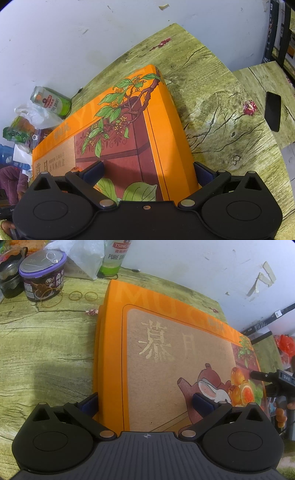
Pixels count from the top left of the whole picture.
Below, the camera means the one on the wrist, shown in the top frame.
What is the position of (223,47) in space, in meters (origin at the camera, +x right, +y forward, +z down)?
(0.308, 0.427, -0.336)

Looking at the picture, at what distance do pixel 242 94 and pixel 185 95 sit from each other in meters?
0.104

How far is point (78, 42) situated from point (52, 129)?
1.164 ft

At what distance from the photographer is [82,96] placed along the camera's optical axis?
440 mm

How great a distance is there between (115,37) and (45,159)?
36.5 centimetres

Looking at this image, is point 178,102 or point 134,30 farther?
point 134,30

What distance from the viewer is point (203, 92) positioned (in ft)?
0.728

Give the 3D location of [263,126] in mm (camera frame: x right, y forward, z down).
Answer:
(175, 154, -5)

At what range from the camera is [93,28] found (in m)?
0.284

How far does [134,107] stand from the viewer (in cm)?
14.4

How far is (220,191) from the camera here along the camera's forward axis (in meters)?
0.070

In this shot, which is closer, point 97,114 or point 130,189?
point 130,189

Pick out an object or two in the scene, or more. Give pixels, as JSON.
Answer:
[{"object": "dark phone", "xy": [272, 112]}]

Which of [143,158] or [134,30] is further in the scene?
[134,30]

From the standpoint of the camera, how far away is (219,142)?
0.187 meters

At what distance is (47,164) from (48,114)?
283 mm

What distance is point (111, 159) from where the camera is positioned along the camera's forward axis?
139 mm

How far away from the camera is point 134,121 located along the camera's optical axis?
0.138 metres
